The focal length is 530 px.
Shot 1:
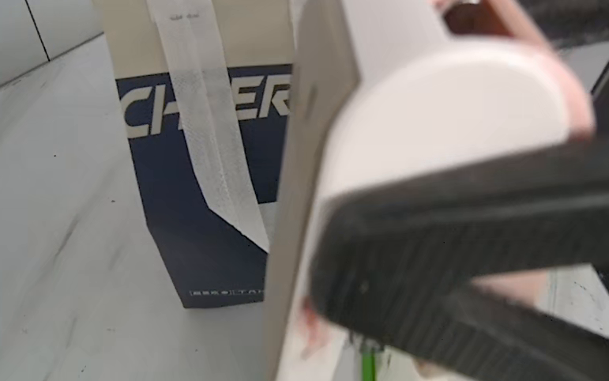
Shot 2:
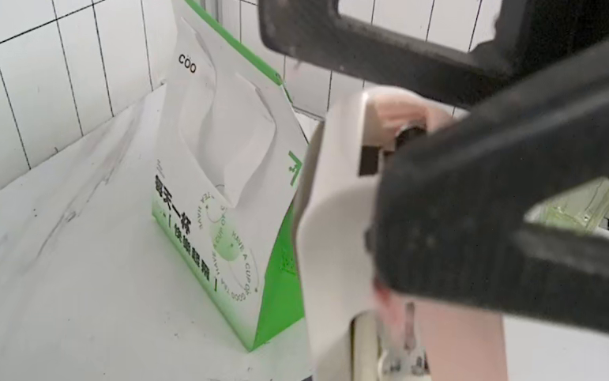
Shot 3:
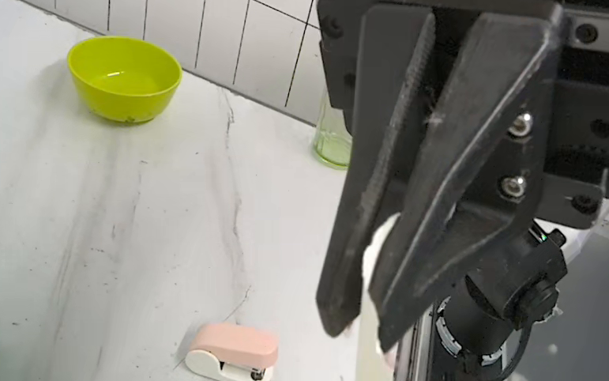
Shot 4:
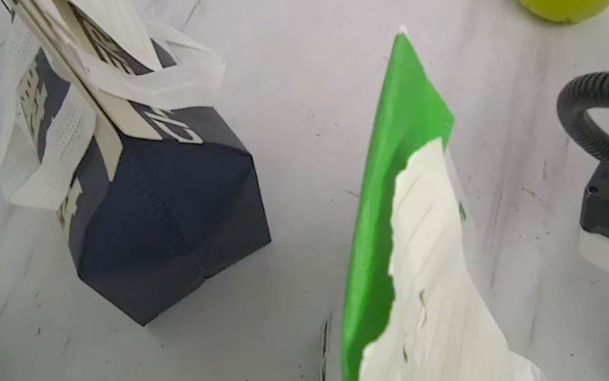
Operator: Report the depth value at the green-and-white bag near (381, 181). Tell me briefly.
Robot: The depth is 12.0cm.
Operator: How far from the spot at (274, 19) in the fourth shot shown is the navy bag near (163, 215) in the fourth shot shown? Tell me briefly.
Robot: I get 26.0cm.
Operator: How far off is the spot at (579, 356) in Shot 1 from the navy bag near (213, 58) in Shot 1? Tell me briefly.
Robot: My estimate is 19.7cm.
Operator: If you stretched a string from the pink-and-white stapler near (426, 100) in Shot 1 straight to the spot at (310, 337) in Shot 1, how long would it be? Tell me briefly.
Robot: 3.4cm or so.
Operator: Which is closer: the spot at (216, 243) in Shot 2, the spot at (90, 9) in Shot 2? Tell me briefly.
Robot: The spot at (216, 243) in Shot 2 is in front.
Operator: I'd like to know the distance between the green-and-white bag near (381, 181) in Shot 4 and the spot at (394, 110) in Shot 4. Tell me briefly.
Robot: Roughly 1.7cm in a straight line.
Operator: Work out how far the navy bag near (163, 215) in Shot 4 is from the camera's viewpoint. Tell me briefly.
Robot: 27.0cm, roughly.
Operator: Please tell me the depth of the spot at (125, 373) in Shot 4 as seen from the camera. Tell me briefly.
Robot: Depth: 35.2cm.
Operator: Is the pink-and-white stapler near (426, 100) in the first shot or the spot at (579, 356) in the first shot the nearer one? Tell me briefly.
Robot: The pink-and-white stapler near (426, 100) in the first shot is closer to the camera.
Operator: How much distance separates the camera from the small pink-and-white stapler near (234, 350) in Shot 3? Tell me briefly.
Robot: Somewhere near 40.7cm.
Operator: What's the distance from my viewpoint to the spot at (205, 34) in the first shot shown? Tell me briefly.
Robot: Maybe 22.7cm.
